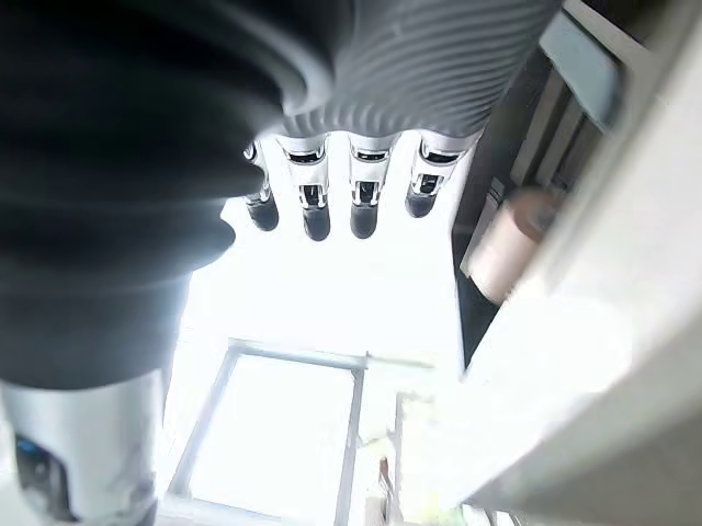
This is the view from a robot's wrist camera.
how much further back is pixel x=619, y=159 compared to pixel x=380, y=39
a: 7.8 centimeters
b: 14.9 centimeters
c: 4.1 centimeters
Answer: a
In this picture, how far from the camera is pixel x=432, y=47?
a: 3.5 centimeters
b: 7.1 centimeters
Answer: b
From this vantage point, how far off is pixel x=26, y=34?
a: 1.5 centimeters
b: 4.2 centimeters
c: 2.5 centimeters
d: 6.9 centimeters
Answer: b
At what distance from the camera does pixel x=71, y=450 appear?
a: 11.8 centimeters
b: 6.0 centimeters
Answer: b
